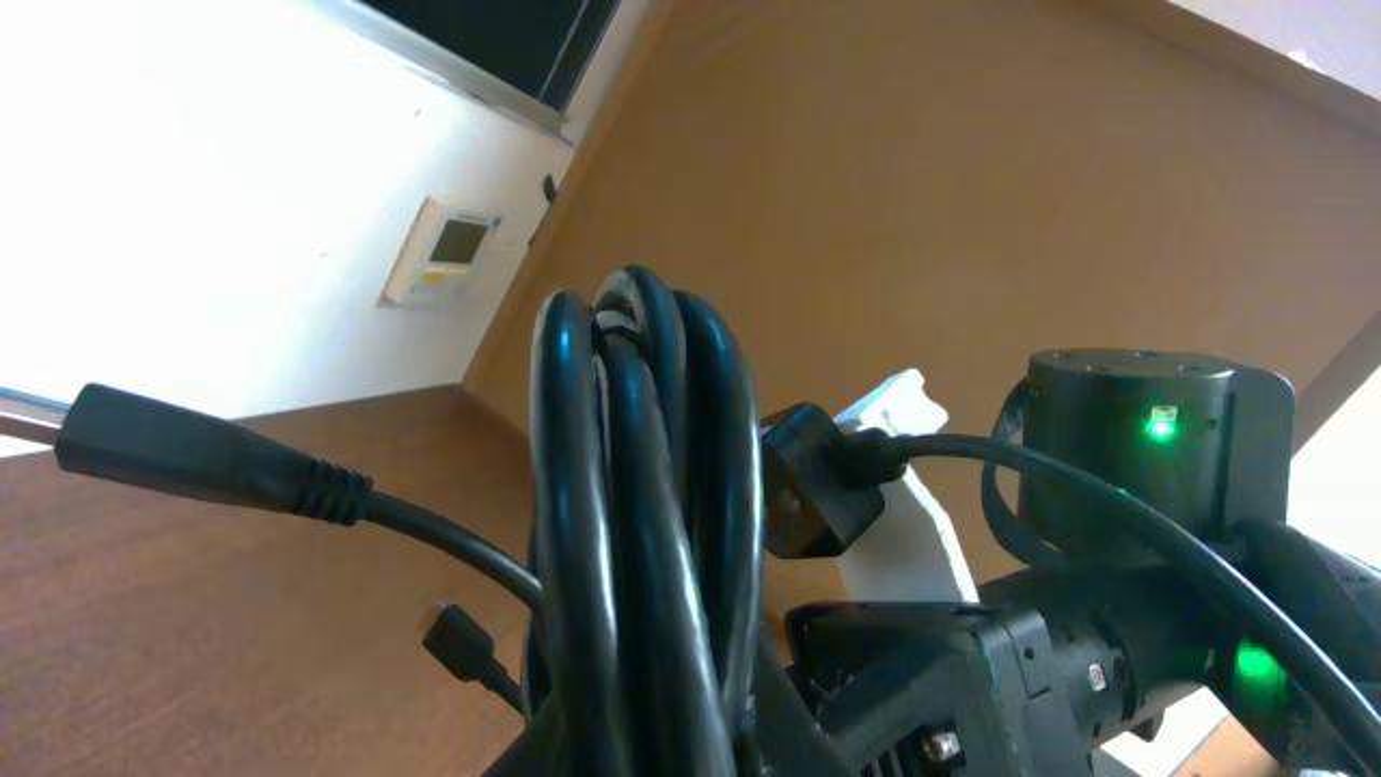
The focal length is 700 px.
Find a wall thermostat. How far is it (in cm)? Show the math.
Location: (447, 240)
Opposite edges: (418, 305), (463, 209)
Apparent size = √((463 - 418)² + (305 - 209)²) = 106 px
Real size ≈ 11.9 cm
Depth = focal length × real size / apparent size = 700 × 11.9 / 106 = 78.6 cm
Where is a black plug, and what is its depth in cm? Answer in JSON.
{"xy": [137, 441], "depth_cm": 11.2}
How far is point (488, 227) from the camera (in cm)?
82.3
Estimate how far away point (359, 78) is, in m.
0.571
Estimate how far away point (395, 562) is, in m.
0.619
